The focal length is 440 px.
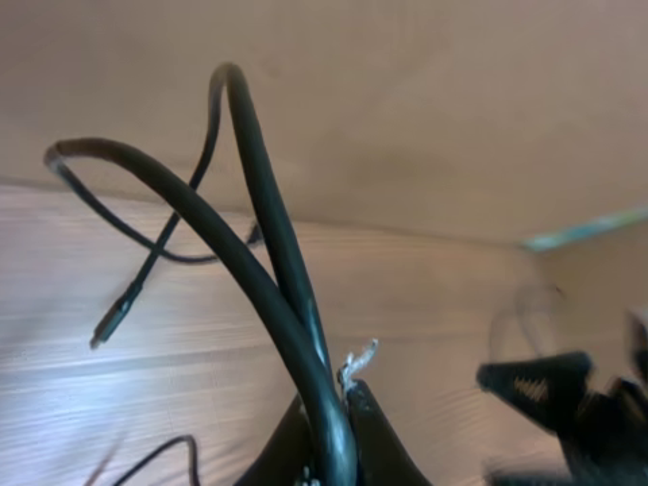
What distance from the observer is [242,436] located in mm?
459

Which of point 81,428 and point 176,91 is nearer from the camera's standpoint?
point 176,91

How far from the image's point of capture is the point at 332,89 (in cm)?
34.5

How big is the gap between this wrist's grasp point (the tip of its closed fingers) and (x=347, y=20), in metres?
0.257

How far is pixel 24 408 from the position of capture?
364 millimetres

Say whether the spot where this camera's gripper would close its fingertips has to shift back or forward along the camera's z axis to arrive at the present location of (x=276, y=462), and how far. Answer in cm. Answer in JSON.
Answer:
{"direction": "back", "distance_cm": 3.6}

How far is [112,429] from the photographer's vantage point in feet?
1.292

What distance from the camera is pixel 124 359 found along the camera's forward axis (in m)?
0.419

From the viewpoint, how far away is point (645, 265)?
82.5 centimetres

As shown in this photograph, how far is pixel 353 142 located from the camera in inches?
16.71

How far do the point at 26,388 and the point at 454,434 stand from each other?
0.543 meters

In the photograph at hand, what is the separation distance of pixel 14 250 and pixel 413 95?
0.374 meters

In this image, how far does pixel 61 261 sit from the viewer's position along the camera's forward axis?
1.365 ft

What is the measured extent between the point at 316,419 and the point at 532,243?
3.091 ft

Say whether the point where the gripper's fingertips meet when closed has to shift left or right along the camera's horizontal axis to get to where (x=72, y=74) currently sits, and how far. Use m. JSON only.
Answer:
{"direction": "left", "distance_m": 0.168}

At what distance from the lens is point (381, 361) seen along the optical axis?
60.6 cm

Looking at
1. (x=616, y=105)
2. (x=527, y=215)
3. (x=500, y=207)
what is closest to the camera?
(x=616, y=105)

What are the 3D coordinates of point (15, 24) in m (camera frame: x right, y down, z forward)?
(-0.174, -0.123, 0.253)

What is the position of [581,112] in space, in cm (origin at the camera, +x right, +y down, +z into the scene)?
(25.7, -13.0, 42.6)

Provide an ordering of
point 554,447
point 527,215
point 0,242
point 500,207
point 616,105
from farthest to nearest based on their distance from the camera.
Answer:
point 554,447 > point 527,215 > point 500,207 > point 616,105 > point 0,242

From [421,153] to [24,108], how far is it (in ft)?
1.138

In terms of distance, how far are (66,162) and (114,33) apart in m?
0.165

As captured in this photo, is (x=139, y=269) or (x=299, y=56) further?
(x=139, y=269)

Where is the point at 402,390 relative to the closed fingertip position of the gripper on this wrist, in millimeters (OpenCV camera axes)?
(108, 173, 514)

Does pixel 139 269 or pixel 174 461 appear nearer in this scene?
pixel 174 461

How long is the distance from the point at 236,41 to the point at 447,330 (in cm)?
57.0

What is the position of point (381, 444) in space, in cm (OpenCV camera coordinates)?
(0.8, 2.9, 6.3)
